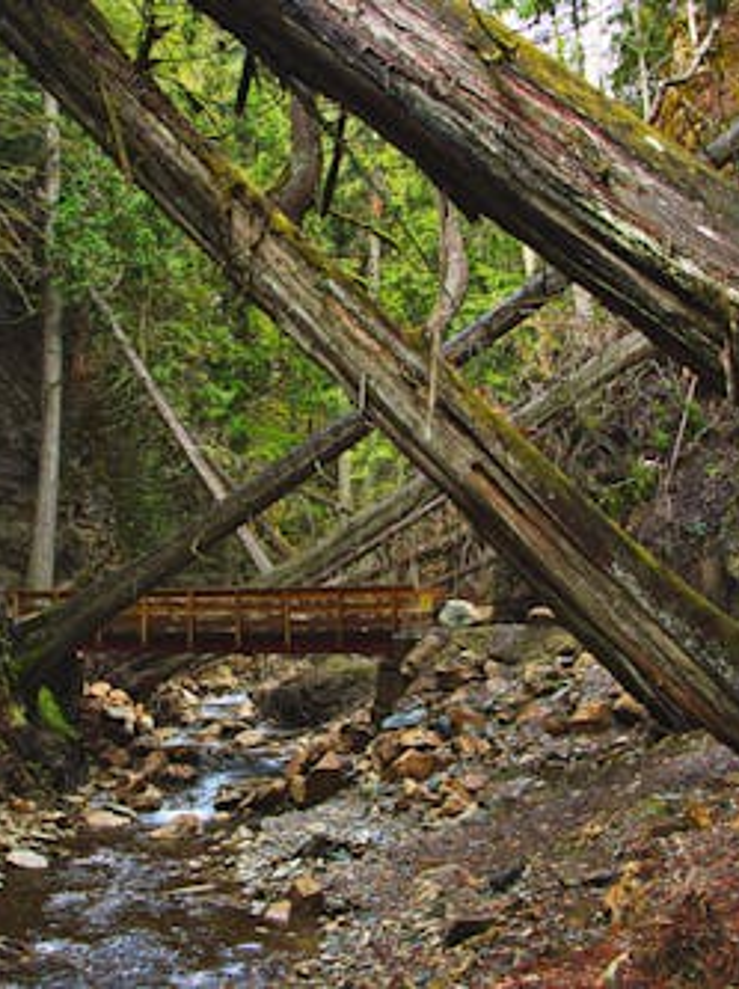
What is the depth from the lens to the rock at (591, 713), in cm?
841.4
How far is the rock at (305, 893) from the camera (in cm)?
689.5
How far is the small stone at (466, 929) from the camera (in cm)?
506.6
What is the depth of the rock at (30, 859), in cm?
833.6
